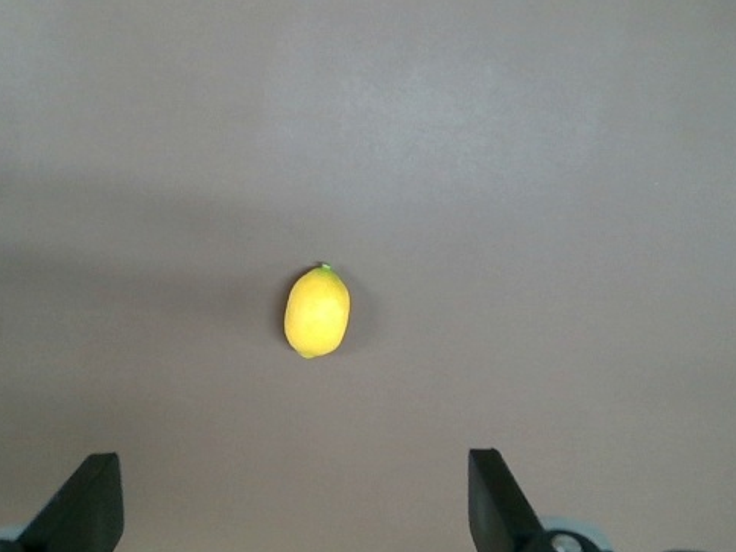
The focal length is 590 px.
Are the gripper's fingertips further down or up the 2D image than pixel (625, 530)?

up

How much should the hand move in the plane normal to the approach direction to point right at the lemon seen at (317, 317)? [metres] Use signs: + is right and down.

[-0.003, 0.054]

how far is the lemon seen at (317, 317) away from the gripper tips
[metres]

0.390

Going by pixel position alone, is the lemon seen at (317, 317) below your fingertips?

no

